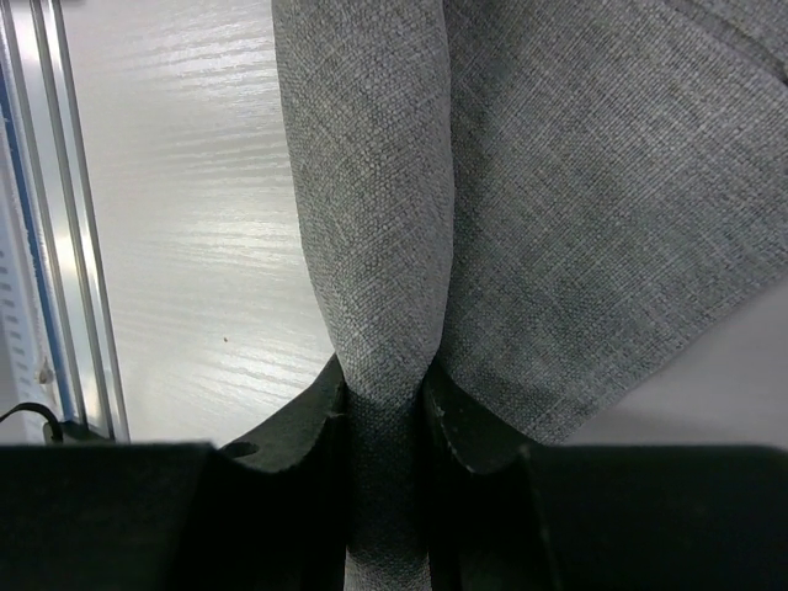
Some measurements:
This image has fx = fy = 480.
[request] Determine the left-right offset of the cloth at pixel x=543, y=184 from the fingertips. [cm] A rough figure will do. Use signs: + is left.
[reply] -4
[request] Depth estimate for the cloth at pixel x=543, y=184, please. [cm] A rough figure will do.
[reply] 12
